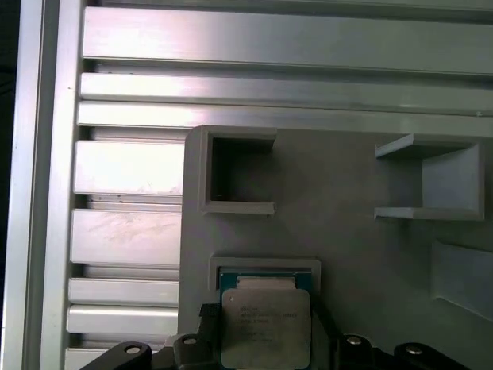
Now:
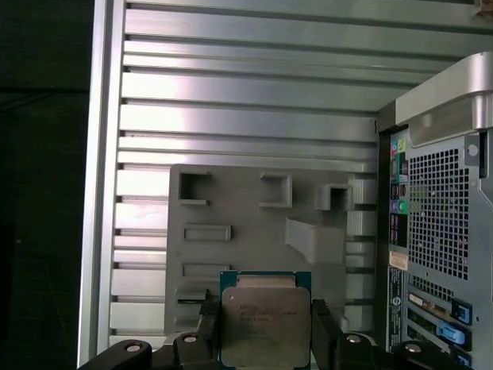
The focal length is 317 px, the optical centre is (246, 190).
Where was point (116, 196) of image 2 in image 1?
[74, 194]
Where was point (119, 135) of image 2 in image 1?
[81, 69]
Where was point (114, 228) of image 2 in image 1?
[70, 261]
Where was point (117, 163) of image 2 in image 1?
[78, 126]
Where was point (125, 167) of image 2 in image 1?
[92, 135]
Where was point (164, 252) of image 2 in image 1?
[174, 313]
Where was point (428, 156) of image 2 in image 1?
out of view
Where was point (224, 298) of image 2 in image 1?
on the gripper
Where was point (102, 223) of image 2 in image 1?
[45, 251]
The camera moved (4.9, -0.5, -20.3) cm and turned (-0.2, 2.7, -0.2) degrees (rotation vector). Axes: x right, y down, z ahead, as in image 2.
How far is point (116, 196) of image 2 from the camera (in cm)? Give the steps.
Same point in image 1: (74, 194)
Lens distortion: small
Without the rotation = (74, 194) rotated by (0.2, -2.7, 0.2) degrees = (54, 192)
Disparity in x = 54 - 116 = -62 px
Pixels from centre = 54 - 246 = -192 px
Depth = (focal length · move right - pixels from centre · move ahead) / disparity = (317 · 4.9 - (-192) · (-20.3)) / (-62) = (1553.3 - 3897.6) / (-62) = -2344.3 / (-62) = 37.8 cm
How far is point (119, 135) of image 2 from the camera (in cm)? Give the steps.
Same point in image 1: (81, 69)
Lens distortion: small
Without the rotation = (81, 69) rotated by (0.2, -2.7, 0.2) degrees = (62, 64)
Disparity in y = 64 - 135 = -71 px
Pixels from centre = 64 - 190 = -126 px
Depth = (focal length · move down - pixels from centre · move ahead) / disparity = (317 · (-0.5) - (-126) · (-20.3)) / (-71) = (-158.5 - 2557.8) / (-71) = -2716.3 / (-71) = 38.3 cm
